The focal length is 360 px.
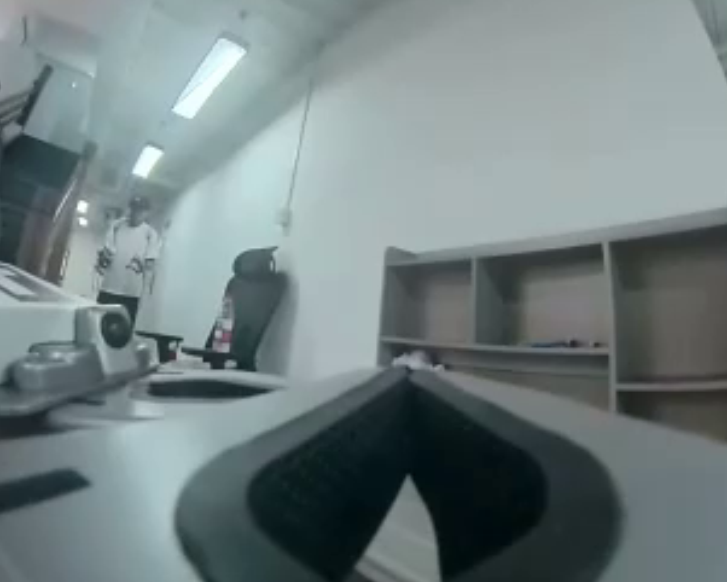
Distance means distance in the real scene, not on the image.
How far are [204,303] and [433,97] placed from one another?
2387mm

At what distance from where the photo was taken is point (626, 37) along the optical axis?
66.0 centimetres

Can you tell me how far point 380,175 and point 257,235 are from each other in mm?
1136

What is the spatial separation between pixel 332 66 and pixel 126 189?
4.423m

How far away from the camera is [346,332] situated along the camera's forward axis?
1444mm

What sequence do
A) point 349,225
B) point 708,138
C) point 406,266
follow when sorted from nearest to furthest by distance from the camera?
point 708,138
point 406,266
point 349,225

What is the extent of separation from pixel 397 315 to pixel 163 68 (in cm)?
285.6

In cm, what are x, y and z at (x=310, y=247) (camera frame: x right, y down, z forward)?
(-25.4, -20.1, 174.2)

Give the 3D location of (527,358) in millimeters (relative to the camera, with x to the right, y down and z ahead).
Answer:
(384, 176, 832)

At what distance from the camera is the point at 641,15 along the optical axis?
62.0cm

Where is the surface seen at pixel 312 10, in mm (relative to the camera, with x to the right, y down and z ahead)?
(-385, -1695, 1839)

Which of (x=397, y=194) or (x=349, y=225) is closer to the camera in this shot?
(x=397, y=194)

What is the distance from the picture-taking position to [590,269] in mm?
744

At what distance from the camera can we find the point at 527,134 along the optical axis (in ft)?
2.967

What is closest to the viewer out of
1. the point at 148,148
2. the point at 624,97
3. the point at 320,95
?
the point at 624,97

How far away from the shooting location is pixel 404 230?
1.260 metres

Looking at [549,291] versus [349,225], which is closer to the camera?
[549,291]

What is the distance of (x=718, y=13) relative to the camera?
42.59 inches

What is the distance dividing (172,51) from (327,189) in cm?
190.0

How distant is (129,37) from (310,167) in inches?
68.49

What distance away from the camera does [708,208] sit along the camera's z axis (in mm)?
545

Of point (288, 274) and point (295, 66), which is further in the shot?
point (295, 66)

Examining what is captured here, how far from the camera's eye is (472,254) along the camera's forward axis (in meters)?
0.858
